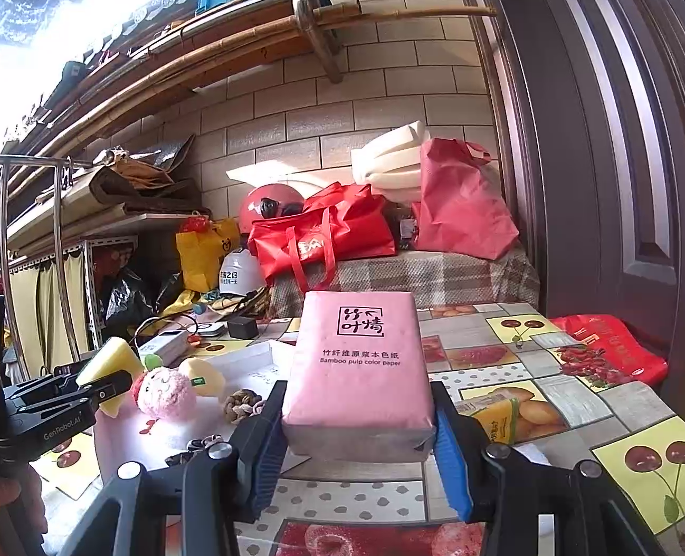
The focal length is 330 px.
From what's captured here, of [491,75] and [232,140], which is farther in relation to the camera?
[232,140]

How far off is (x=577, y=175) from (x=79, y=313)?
5.637 ft

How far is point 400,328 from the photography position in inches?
4.73

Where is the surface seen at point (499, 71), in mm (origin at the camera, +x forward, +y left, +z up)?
(802, -487, 678)

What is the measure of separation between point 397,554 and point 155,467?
244 mm

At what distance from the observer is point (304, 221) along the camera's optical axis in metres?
0.913

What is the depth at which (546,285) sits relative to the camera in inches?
29.31

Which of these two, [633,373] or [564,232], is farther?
[564,232]

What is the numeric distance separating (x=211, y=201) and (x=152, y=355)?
1070 millimetres

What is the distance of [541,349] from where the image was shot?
43.0cm

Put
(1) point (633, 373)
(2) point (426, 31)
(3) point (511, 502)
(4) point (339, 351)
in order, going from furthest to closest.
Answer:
(2) point (426, 31) > (1) point (633, 373) > (4) point (339, 351) > (3) point (511, 502)

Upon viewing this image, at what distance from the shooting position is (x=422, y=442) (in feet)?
0.297

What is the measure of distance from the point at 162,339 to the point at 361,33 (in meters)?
1.341

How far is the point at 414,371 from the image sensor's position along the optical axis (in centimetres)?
10.4

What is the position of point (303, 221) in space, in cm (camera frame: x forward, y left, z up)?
(91.4, 11.2, 16.2)

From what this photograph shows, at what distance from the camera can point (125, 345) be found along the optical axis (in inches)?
9.15

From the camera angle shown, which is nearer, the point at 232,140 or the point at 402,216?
the point at 402,216

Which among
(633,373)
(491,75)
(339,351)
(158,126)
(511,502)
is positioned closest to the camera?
(511,502)

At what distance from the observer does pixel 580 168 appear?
0.675m

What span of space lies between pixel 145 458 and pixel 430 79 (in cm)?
138.1

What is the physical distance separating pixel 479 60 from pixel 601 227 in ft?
2.734

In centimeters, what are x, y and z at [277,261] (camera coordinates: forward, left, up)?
(89.4, 18.1, 4.6)

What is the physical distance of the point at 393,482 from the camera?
0.748ft
